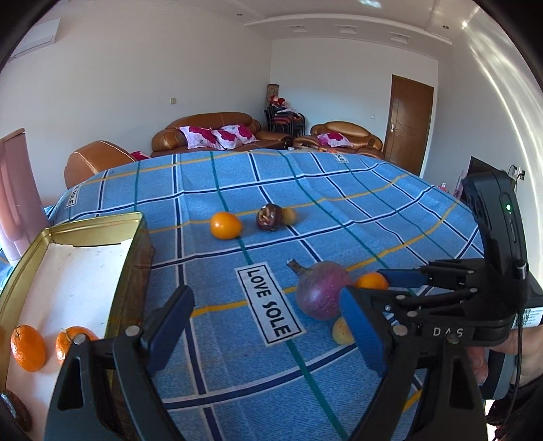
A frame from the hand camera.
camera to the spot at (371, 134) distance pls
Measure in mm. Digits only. 3159
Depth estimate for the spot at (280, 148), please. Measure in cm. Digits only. 310.7
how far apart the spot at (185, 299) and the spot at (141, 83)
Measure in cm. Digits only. 285.4
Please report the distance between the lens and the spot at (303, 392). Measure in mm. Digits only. 115
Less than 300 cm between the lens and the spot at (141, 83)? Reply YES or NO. YES.
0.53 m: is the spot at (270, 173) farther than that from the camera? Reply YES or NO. NO.
